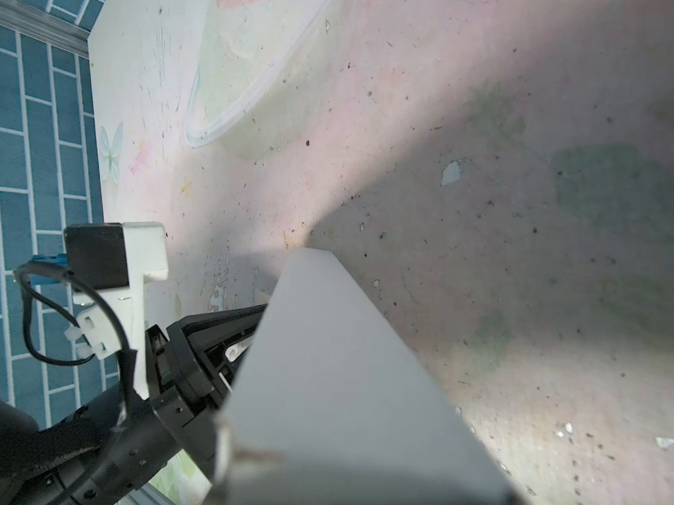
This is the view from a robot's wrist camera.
Q1. depth from camera for the surface at (x=661, y=182)
(in centimeters) Roughly is fine. Format: JSON
A1. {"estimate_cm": 13}

Q2. distance from the surface at (x=553, y=114) to the surface at (x=633, y=502)? (in centimeters) Roughly is fine. Format: JSON
A2. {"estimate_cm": 16}

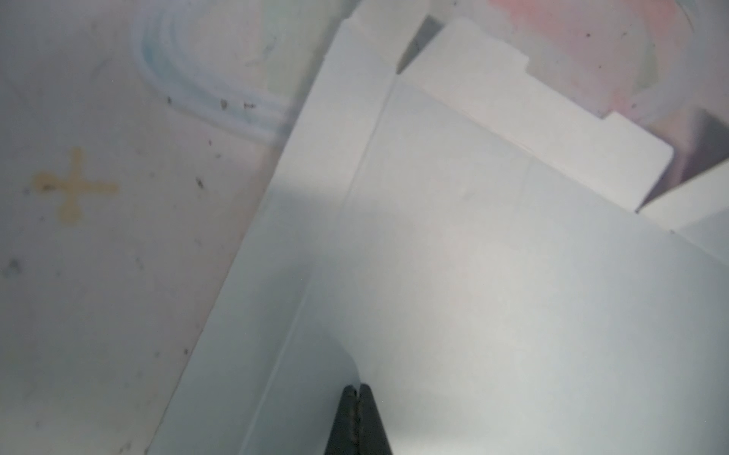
Q3. depth from camera for the surface at (x=630, y=182)
(in centimeters) Roughly is fine. Format: JSON
A3. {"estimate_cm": 12}

Q4. distance from the surface at (x=68, y=35) to the surface at (x=553, y=236)? (in centimeters) Roughly is fine. Format: JSON
A4. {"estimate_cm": 20}

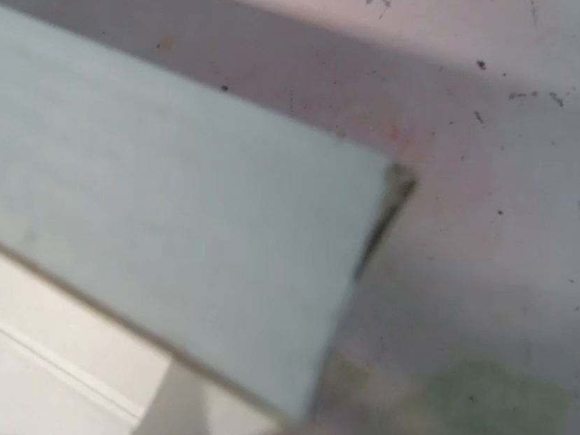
Q5. depth from camera for the surface at (x=536, y=389)
(in centimeters) Roughly is fine. Format: JSON
A5. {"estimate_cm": 17}

Q6. distance from the surface at (x=523, y=69) to the surface at (x=536, y=389)? (in centimeters) Roughly is fine. Format: JSON
A6. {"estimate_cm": 11}

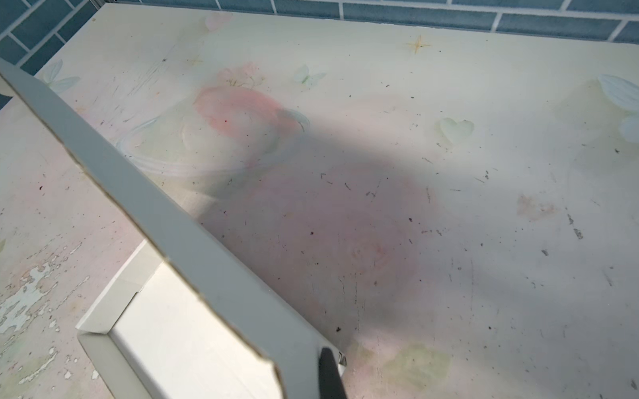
Q7. depth from camera for the surface at (x=277, y=43)
(in centimeters) Roughly is fine. Format: JSON
A7. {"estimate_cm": 42}

Q8. distance from the surface at (x=277, y=43) to the surface at (x=616, y=165)? (in centimeters) Roughly is fine. Format: JSON
A8. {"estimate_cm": 42}

